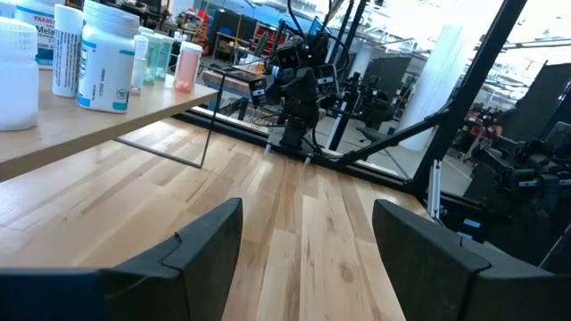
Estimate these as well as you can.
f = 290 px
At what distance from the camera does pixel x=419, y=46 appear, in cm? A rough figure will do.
414 centimeters
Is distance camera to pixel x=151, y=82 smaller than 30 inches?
yes
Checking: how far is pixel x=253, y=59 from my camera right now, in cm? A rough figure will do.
243 centimeters
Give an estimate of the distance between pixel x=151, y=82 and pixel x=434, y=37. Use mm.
4624 millimeters
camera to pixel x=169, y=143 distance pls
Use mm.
598 millimeters
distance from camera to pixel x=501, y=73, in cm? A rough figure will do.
398 centimeters
